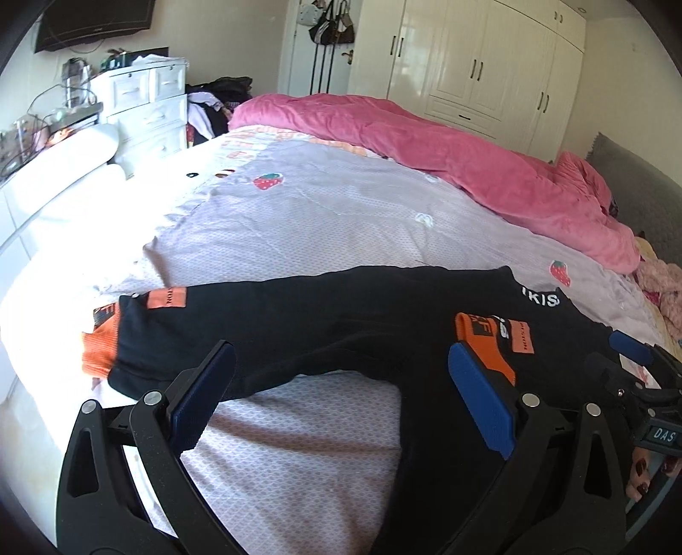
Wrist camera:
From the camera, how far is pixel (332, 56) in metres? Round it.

About 2.38 meters.

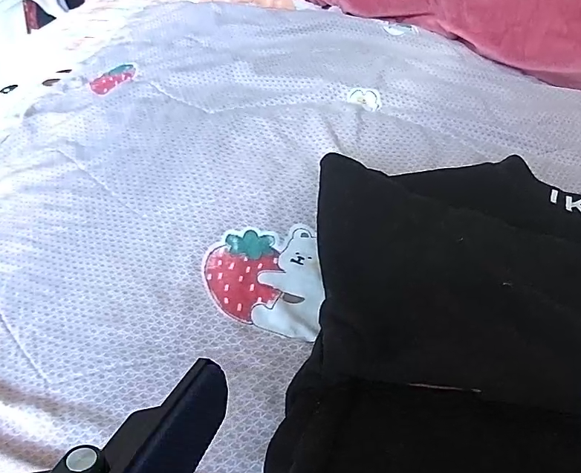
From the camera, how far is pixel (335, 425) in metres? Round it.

About 0.19 meters.

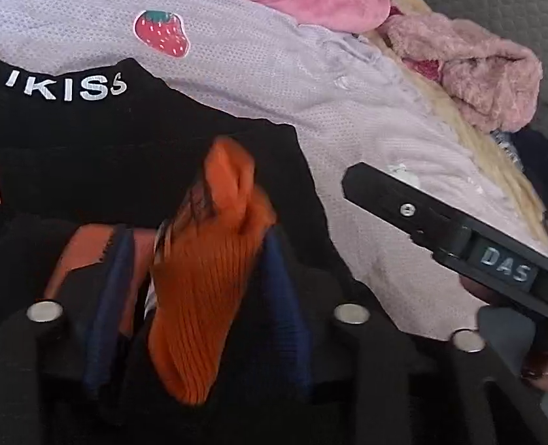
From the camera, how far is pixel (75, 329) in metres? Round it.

About 0.07 meters.

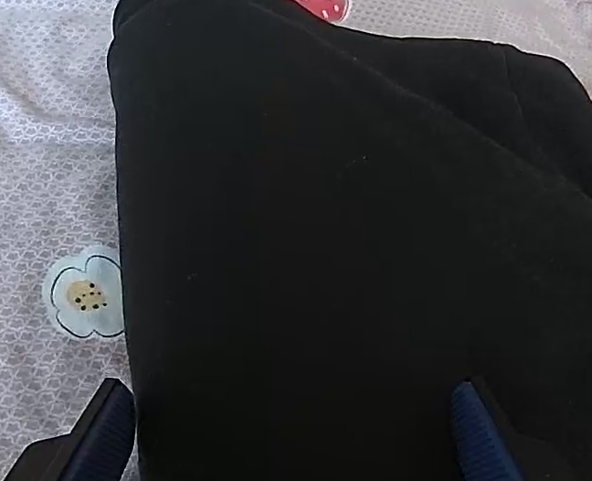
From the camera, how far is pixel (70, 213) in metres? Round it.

About 0.19 meters.

